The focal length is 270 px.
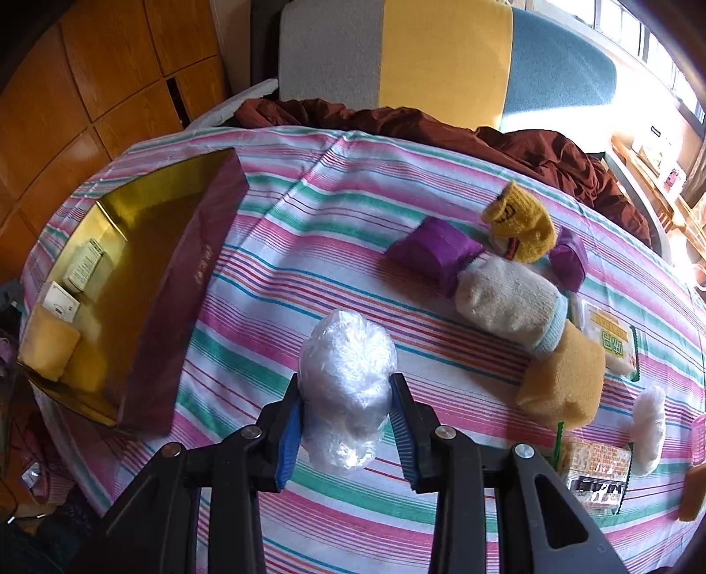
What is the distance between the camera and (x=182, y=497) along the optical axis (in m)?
0.051

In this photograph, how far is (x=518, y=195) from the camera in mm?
160

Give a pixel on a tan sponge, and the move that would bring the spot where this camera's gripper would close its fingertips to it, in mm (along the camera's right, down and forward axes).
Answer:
(565, 380), offset (130, 6, -10)

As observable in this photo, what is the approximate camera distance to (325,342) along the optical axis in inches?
4.43

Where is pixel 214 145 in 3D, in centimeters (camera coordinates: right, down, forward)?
(-22.8, -28.1, 36.4)

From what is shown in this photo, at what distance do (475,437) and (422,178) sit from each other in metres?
0.253

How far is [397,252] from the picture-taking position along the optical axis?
0.200 m

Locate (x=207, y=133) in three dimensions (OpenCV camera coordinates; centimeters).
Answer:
(-27.3, -34.1, 39.6)

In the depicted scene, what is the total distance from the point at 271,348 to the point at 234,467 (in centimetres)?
11.9

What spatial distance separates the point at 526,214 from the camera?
16.8 centimetres

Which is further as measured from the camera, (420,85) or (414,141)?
(420,85)

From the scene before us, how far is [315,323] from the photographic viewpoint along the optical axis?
185mm

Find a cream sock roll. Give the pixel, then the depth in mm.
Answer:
[508,304], 143 mm

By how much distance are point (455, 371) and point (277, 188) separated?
24.3 cm

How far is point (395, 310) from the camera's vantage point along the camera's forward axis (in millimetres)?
189

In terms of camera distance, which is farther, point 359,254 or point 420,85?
point 420,85

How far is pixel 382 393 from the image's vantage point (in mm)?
110

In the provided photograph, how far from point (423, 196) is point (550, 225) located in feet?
0.426

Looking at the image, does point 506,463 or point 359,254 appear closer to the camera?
point 506,463

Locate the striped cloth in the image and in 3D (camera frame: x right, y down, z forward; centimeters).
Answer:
(274, 308), at (-5.3, 0.0, 19.4)

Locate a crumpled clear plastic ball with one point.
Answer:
(349, 375)
